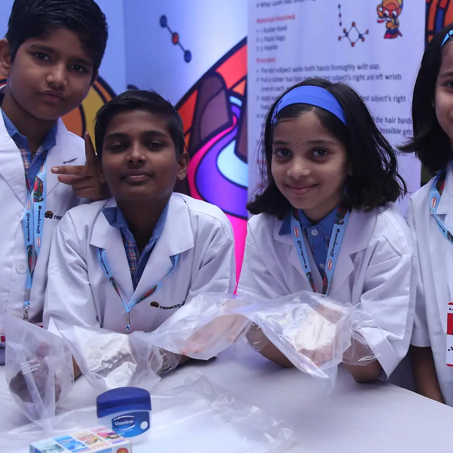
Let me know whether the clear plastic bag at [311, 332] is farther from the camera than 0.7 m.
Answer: Yes.
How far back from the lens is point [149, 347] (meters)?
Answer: Around 1.18 m.
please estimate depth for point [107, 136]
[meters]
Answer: It's roughly 1.33 m from the lens.
